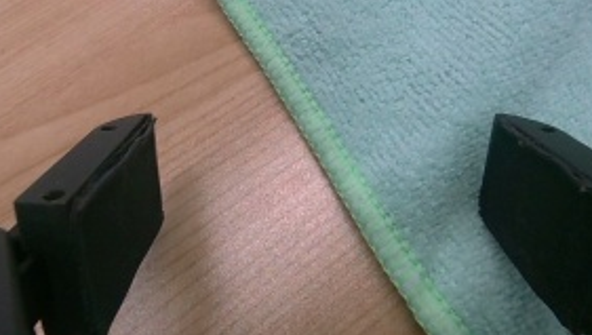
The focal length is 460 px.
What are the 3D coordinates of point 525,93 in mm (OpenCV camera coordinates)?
(52, -17, 103)

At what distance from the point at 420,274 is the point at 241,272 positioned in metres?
0.039

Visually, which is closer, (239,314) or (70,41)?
(239,314)

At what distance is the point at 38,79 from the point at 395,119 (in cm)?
9.7

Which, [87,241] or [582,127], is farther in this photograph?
[582,127]

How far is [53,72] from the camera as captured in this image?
12.5 cm

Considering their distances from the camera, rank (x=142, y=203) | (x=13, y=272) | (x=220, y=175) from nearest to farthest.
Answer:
(x=13, y=272) < (x=142, y=203) < (x=220, y=175)

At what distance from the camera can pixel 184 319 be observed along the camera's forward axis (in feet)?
0.332

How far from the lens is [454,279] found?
0.097 meters

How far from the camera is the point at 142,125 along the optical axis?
9.0cm

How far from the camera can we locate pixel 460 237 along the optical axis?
9.3 cm

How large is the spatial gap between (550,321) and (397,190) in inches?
1.55

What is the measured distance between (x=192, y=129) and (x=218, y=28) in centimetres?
3.1

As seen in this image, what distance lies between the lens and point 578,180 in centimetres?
7.0

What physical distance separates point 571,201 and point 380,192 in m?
0.043

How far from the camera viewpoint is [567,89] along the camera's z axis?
0.104 meters

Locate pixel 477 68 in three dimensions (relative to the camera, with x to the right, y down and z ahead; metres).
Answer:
(0.045, -0.025, 0.112)

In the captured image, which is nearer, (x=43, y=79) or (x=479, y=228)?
(x=479, y=228)

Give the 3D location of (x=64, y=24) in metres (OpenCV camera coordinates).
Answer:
(-0.068, -0.042, 0.131)

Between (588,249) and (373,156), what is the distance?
0.167 ft

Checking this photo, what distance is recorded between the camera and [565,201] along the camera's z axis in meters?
0.073

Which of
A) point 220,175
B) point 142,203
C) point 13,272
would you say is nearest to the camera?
point 13,272

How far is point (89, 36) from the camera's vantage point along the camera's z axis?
0.129 meters
